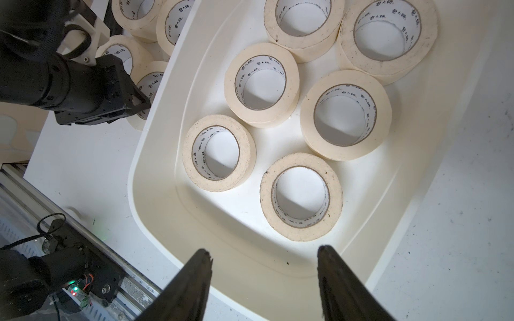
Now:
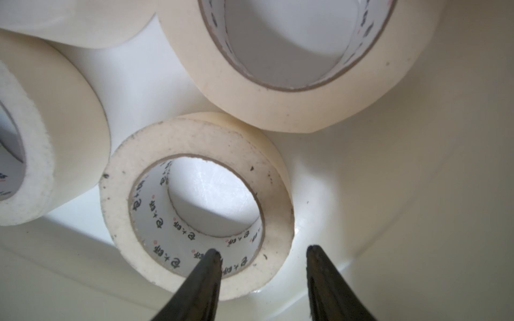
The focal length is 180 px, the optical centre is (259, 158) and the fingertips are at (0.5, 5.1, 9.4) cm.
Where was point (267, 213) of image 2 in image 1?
[331, 192]
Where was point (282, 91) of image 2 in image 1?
[339, 146]
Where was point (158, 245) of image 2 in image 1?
[277, 209]
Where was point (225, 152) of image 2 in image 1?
[316, 165]
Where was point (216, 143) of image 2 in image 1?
[313, 162]
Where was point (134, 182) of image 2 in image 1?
[277, 176]
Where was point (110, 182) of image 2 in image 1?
[268, 175]
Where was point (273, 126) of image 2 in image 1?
[335, 158]
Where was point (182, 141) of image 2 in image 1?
[300, 160]
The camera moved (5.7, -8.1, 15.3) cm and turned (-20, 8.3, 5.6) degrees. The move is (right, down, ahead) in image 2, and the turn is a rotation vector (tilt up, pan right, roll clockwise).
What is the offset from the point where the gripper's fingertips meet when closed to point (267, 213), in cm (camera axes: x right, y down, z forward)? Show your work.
Same point in image 1: (331, 192)
Lens distortion: small
Without the rotation = (331, 192) rotated by (20, -8.3, -5.6) degrees = (302, 123)
Disparity in y = 123 − 213 = -90 px
Pixels from centre = 123 − 158 = -35 px
Depth = (focal length × move down − pixels from centre × move ahead) / disparity = (180 × (-8.1) − (-35) × 15.3) / (-90) = (-1458 − (-535.5)) / (-90) = -922.5 / (-90) = 10.2 cm
Right of the camera ≈ 0.5 cm
Down from the camera ≈ 2.9 cm
Offset = (right, down, depth) − fingertips = (0.5, 2.9, 10.2) − (0.5, 5.1, 9.4) = (0.0, -2.2, 0.8) cm
If I closed now, would that point be between the fingertips? no
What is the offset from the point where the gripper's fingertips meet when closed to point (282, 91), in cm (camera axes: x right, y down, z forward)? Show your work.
Same point in image 1: (339, 146)
Lens distortion: small, but non-square pixels can throw off triangulation
Depth ≈ 8.3 cm
Right of the camera ≈ 1.1 cm
Down from the camera ≈ -2.9 cm
Offset = (right, down, depth) − fingertips = (1.1, -2.9, 8.3) − (0.5, 5.1, 9.4) = (0.6, -8.0, -1.1) cm
If I closed now, would that point be between the fingertips? no
